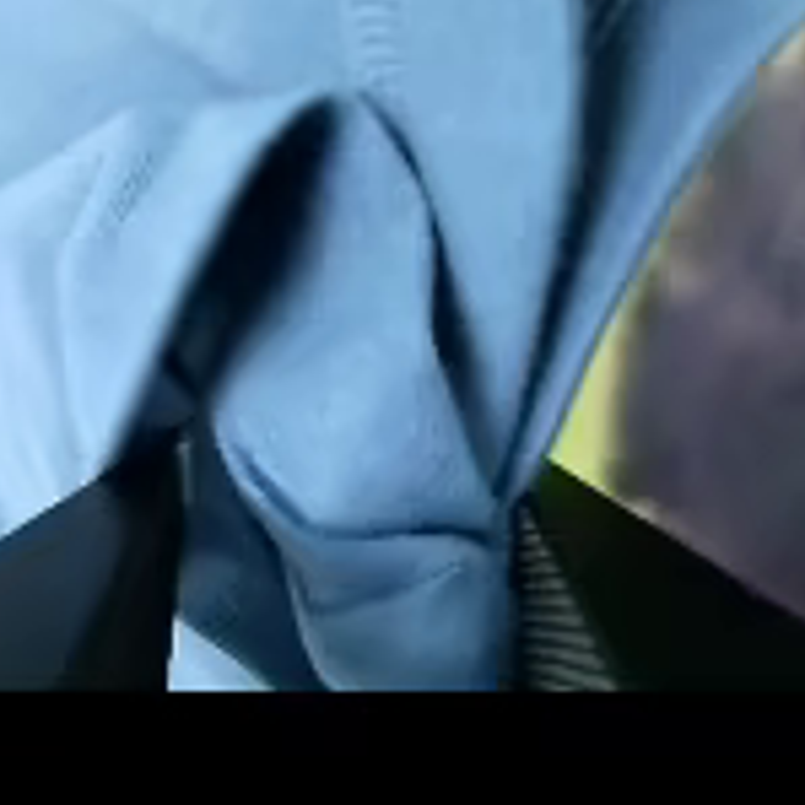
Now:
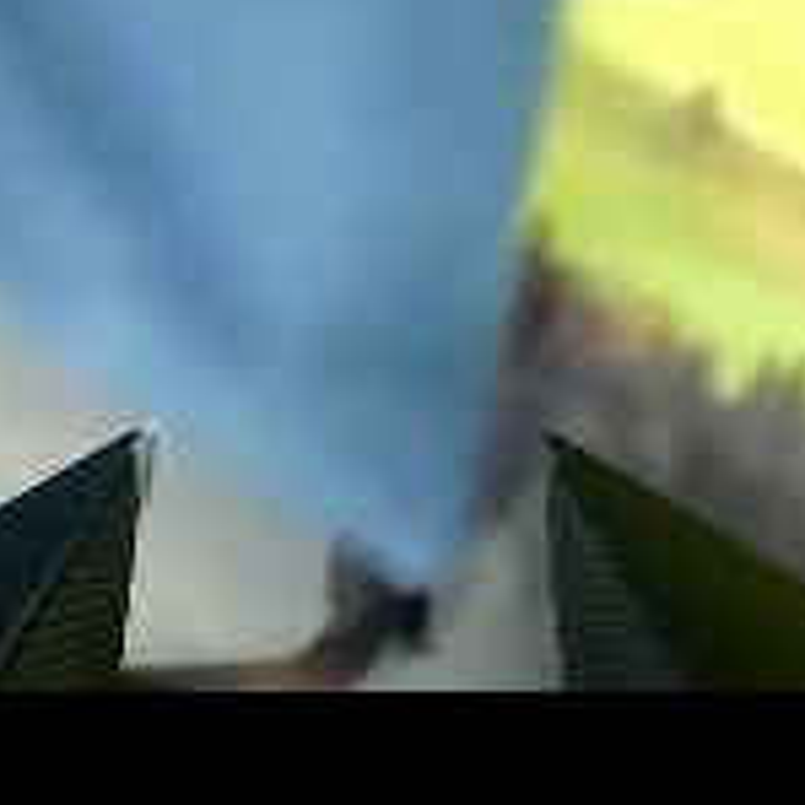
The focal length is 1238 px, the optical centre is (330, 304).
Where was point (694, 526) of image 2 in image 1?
on the gripper
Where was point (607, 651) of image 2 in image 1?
on the gripper
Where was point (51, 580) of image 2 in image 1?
on the gripper
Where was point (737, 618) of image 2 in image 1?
on the gripper
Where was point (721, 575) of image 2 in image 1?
on the gripper
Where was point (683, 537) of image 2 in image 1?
on the gripper
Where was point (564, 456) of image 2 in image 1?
on the gripper
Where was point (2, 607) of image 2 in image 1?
on the gripper
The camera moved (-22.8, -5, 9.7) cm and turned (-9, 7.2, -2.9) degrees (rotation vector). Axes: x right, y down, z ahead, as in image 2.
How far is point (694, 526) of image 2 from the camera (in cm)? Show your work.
Same point in image 1: it moves with the camera, so can't triangulate
Depth by eye ~ 16.1 cm
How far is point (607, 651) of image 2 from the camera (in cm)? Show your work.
Same point in image 1: it moves with the camera, so can't triangulate
Depth by eye ~ 16.6 cm
